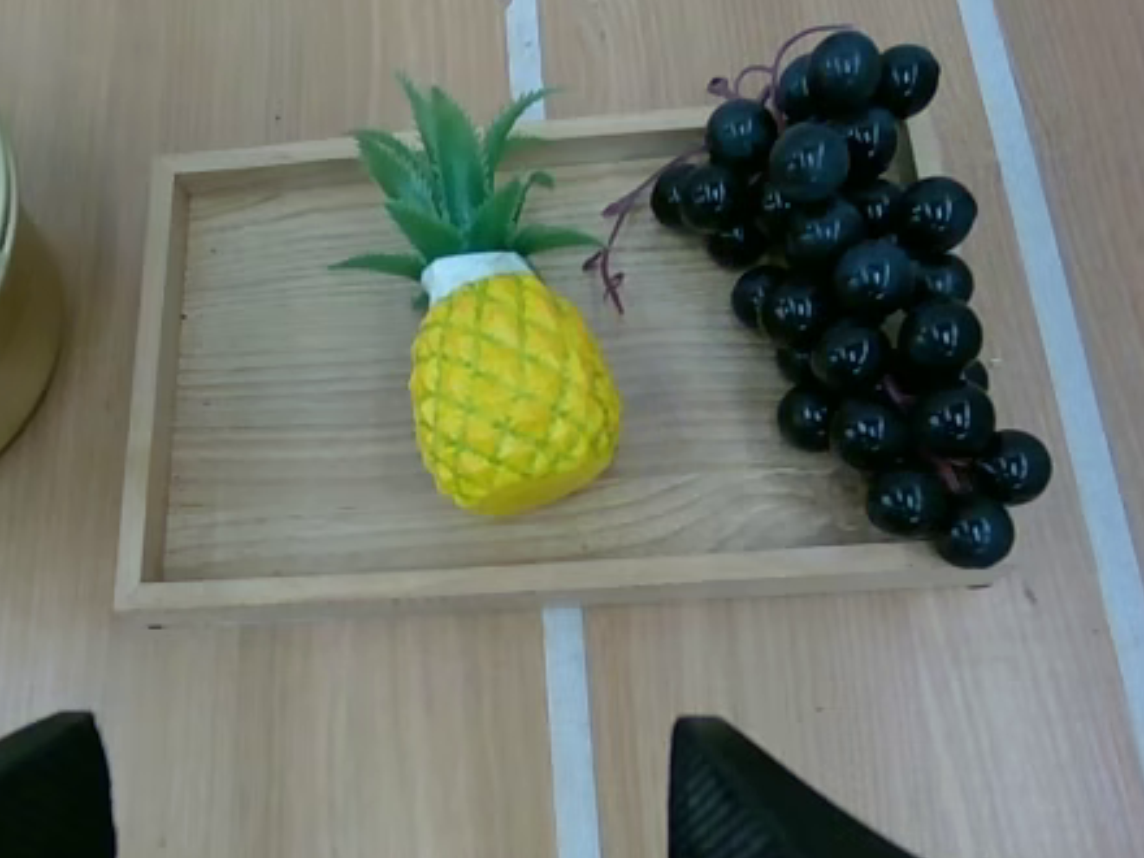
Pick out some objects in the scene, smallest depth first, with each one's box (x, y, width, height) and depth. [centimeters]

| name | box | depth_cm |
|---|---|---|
| yellow toy pineapple | [333, 78, 288, 437] | 26.2 |
| black grape bunch | [650, 29, 403, 540] | 27.1 |
| wooden tray | [114, 109, 882, 512] | 32.6 |

